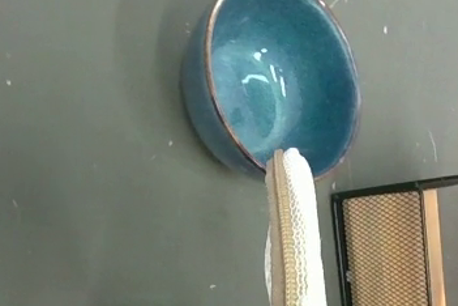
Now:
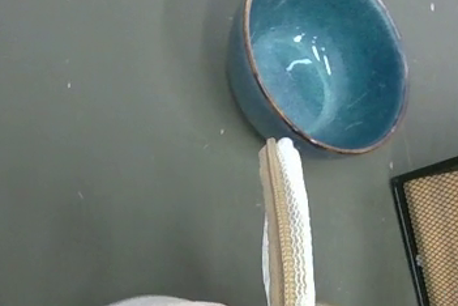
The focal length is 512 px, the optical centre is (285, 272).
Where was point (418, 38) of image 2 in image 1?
[369, 60]
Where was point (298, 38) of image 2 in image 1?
[256, 54]
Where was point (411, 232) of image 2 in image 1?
[346, 253]
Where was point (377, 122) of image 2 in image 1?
[326, 149]
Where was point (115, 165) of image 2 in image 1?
[55, 172]
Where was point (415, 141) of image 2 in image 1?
[358, 163]
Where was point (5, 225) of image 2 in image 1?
out of view
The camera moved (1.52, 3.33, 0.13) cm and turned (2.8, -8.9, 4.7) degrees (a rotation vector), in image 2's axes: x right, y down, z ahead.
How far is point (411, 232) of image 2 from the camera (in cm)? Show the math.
Same point in image 1: (346, 253)
Lens distortion: small
Without the rotation = (346, 253) rotated by (-2.8, 8.9, -4.7) degrees = (428, 269)
Disparity in y = 269 - 232 = 37 px
Pixels from centre = 269 - 272 = -3 px
Depth = (focal length * move down - pixels from centre * move ahead) / disparity = (512 * 3.33 - (-3) * 0.13) / 37 = (1704.96 - (-0.39)) / 37 = 1705.35 / 37 = 46.1 cm
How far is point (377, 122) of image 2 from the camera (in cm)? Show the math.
Same point in image 1: (326, 149)
Lens distortion: small
Without the rotation = (326, 149) rotated by (-2.8, 8.9, -4.7) degrees = (397, 166)
Disparity in y = 166 - 122 = 44 px
Pixels from centre = 166 - 272 = -106 px
Depth = (focal length * move down - pixels from centre * move ahead) / disparity = (512 * 3.33 - (-106) * 0.13) / 44 = (1704.96 - (-13.78)) / 44 = 1718.74 / 44 = 39.1 cm
